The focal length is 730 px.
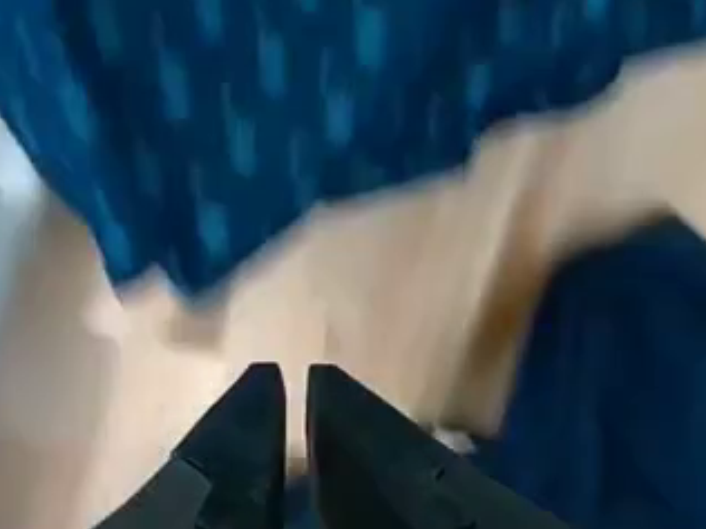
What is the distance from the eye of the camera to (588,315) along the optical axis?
0.25 m

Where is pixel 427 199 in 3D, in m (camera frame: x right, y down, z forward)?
(0.023, -0.021, 0.247)

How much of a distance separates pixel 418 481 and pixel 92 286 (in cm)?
16.4

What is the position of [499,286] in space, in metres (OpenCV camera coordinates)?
(0.050, 0.008, 0.267)

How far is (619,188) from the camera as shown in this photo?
27.6 cm

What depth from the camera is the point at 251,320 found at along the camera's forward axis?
0.765ft

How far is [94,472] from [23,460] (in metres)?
0.02

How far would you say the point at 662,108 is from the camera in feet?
0.90

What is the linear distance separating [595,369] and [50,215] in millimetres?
175

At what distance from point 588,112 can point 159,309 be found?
16.0cm

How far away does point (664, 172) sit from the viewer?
0.924 feet

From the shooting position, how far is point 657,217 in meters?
0.29

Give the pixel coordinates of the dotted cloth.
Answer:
[342,25]

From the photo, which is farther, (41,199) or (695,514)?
(695,514)

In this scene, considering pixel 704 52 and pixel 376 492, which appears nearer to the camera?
pixel 376 492

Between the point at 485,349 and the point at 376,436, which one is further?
the point at 485,349

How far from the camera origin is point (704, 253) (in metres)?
0.27

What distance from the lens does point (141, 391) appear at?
0.737ft
